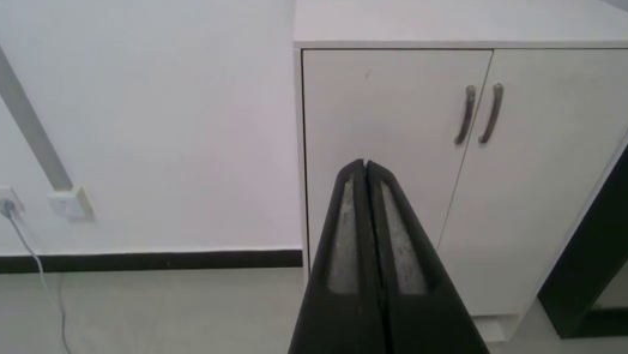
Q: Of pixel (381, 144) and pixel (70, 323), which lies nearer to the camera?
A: pixel (381, 144)
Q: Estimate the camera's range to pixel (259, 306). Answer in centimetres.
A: 103.8
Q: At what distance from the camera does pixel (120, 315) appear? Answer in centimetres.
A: 103.1
